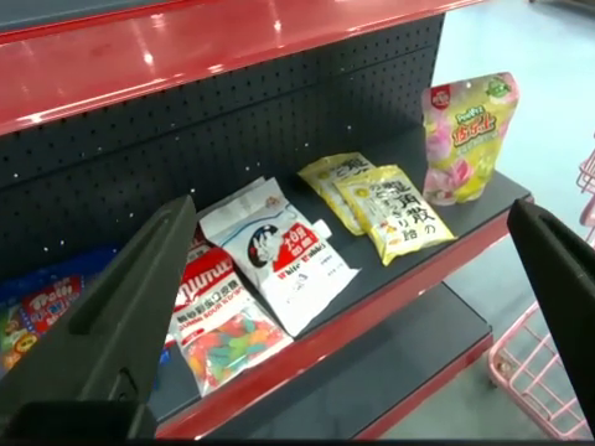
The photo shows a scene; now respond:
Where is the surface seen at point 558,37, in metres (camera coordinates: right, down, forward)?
(1.493, -1.063, 2.237)

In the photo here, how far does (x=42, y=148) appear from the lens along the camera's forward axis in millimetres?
510

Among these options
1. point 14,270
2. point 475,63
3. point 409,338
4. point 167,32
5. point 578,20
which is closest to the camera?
point 167,32

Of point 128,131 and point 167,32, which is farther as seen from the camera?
point 128,131

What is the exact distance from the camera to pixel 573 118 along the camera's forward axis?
1.74m

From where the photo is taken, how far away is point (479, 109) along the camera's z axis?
60.5 cm

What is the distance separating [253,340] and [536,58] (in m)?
2.32

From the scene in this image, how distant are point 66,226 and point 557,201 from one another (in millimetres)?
1502

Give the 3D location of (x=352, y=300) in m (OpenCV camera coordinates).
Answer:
(0.076, 0.108, 0.553)

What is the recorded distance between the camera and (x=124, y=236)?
0.63m

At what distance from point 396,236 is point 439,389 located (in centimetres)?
46.4

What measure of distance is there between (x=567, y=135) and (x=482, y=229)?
4.523 ft

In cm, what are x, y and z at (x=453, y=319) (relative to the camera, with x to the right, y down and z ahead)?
(36.4, 22.6, 92.3)

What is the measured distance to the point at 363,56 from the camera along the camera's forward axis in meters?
0.68

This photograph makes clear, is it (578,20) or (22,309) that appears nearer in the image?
(22,309)

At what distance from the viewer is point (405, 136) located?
0.82 meters

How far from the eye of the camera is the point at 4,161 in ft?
1.64

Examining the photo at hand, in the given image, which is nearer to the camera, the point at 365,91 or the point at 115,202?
the point at 115,202

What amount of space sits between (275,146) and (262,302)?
0.895 ft

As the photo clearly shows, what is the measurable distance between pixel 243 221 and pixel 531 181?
1.31m

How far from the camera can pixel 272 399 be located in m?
0.83

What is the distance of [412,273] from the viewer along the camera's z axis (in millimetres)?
586

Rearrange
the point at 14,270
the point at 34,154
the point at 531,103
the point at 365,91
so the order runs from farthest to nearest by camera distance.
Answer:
the point at 531,103 → the point at 365,91 → the point at 14,270 → the point at 34,154
